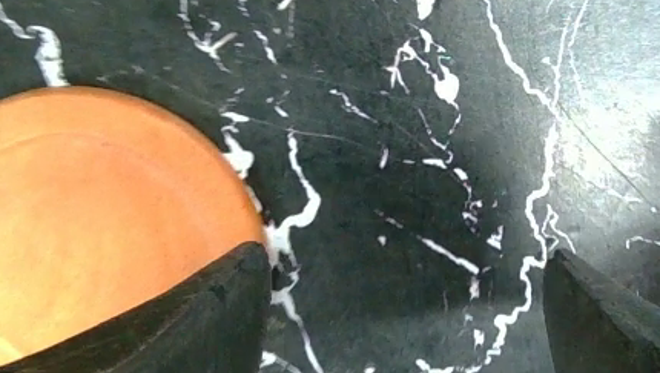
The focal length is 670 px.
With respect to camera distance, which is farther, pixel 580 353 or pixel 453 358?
pixel 453 358

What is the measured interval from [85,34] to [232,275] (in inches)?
3.05

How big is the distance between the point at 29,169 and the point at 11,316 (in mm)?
42

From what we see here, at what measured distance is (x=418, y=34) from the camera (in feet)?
0.51

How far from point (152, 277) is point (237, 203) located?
0.100ft

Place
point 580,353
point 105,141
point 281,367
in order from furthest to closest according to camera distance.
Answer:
point 281,367
point 105,141
point 580,353

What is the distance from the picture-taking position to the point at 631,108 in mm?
155

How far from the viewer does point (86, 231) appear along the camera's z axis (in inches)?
6.91

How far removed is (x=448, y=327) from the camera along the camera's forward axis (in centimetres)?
17.9

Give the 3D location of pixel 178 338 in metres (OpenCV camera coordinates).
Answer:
(-0.021, 0.022, 0.098)

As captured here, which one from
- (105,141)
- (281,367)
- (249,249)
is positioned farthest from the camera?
(281,367)

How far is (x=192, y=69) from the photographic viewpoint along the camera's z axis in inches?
6.51

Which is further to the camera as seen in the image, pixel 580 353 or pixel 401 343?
pixel 401 343

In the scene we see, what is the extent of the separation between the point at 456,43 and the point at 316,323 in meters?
0.08

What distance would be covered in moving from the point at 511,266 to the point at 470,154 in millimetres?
33

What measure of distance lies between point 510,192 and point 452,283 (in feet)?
0.10

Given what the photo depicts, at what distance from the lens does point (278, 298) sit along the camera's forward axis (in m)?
0.18

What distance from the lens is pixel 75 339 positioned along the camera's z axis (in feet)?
0.32

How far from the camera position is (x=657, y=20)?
5.82 inches

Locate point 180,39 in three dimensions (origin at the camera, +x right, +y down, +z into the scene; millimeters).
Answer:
(-35, -35, 164)

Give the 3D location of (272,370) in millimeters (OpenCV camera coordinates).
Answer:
(-15, 52, 190)

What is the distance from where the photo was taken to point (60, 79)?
170 millimetres

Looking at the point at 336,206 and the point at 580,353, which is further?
the point at 336,206
